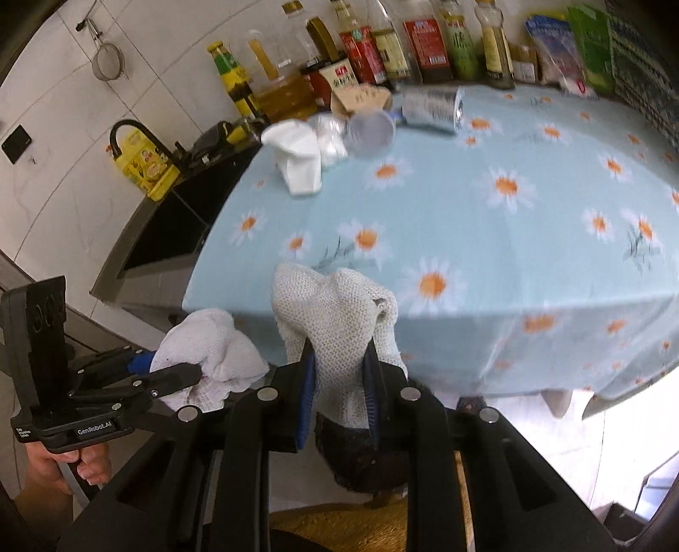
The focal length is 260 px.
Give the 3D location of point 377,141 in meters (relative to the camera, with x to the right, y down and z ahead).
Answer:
(0.049, -0.170, 0.280)

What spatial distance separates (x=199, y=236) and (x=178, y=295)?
50.9 centimetres

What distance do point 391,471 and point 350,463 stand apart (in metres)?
0.088

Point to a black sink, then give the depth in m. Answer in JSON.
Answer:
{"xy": [170, 225], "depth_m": 0.652}

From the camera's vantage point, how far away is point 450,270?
0.184 m

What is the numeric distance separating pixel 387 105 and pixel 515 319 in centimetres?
33.1

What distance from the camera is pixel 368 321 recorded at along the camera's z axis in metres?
0.112

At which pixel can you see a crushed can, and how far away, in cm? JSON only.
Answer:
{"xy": [433, 108], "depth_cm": 24.9}

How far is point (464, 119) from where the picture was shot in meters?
0.275

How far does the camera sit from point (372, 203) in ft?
0.828

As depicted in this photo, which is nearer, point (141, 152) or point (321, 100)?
point (321, 100)

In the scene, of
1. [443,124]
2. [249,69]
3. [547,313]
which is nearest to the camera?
[547,313]

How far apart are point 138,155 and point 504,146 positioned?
2.826ft

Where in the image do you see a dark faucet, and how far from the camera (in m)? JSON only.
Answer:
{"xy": [138, 126], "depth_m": 0.447}

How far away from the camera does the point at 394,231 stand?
0.734ft

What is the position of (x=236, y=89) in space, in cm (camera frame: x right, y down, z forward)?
(-22.0, -42.5, 42.8)

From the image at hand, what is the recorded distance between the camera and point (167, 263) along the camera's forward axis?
1.250 feet

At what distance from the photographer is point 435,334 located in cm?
20.5

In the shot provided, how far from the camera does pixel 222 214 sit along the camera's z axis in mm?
366

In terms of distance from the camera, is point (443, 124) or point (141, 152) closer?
point (443, 124)
